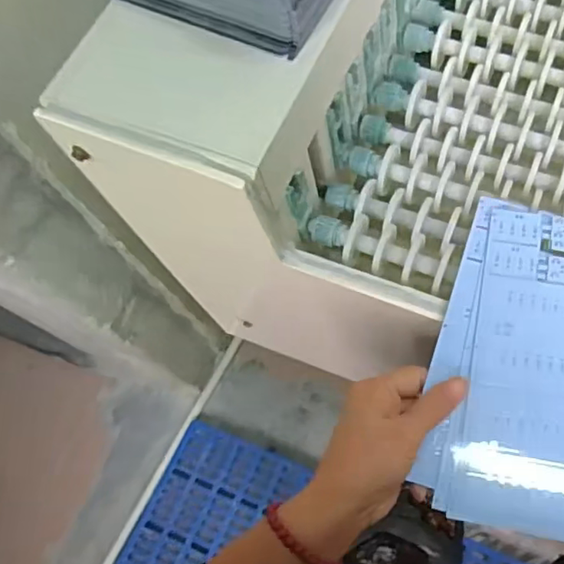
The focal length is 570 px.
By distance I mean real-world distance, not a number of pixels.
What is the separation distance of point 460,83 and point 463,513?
1.168ft

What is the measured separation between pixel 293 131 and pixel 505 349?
201 mm

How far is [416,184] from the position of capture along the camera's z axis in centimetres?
45.3

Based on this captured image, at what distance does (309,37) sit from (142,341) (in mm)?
844

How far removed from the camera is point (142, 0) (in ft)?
1.390

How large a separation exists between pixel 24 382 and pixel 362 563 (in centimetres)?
152.5

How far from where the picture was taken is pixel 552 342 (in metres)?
0.357

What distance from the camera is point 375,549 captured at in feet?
1.913

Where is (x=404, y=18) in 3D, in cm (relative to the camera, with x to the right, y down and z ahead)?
(11.5, -23.2, 51.5)

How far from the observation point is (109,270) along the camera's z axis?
95.9 cm

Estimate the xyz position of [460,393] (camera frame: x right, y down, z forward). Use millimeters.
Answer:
(117, 73, 348)

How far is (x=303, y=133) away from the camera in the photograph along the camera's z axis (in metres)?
0.398

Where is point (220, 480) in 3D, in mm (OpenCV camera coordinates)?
(-122, 443, 1280)

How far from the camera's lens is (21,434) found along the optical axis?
1861 mm

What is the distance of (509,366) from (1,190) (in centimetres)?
60.5

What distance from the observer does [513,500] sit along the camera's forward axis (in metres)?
0.327

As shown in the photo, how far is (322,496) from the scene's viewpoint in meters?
0.338
